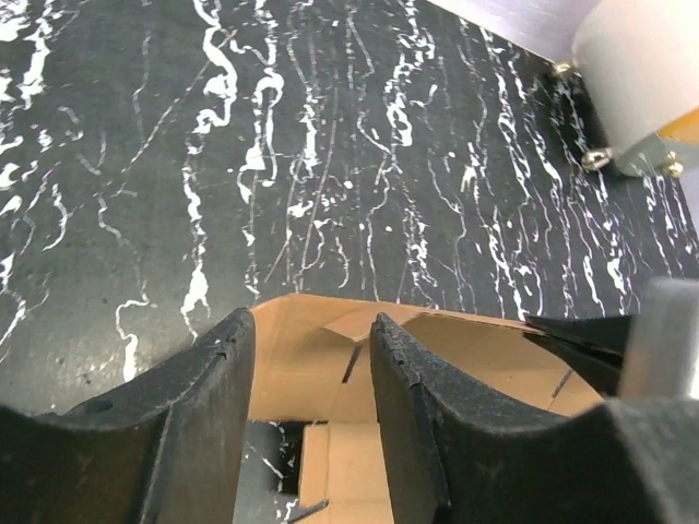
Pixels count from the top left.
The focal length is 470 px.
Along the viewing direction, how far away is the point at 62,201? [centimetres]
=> 26.1 centimetres.
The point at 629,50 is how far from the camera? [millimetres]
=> 516 millimetres.
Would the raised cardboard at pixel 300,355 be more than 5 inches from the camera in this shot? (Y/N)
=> Y.
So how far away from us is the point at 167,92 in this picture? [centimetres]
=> 31.9 centimetres.
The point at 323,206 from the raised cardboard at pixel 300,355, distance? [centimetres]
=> 13.4 centimetres.
